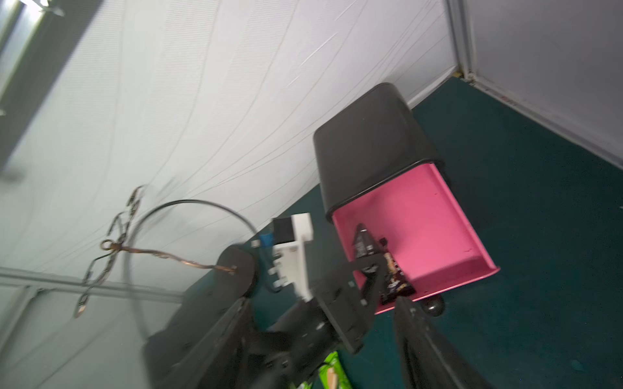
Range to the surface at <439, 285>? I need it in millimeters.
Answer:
298
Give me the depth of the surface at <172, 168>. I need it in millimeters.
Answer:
520
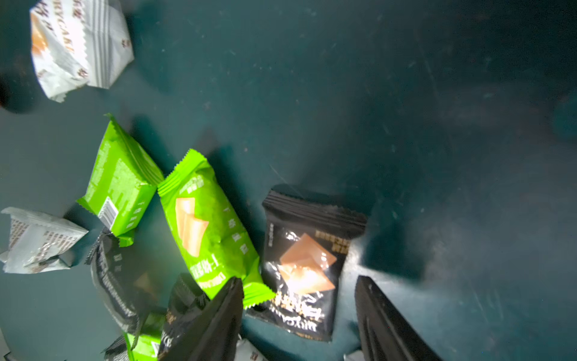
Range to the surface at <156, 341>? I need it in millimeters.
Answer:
151
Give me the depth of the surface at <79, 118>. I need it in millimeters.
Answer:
165
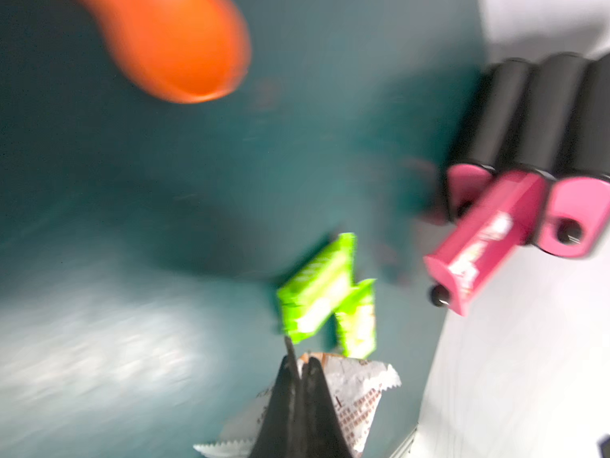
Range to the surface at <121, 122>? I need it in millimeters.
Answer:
103
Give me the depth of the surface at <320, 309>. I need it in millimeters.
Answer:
211
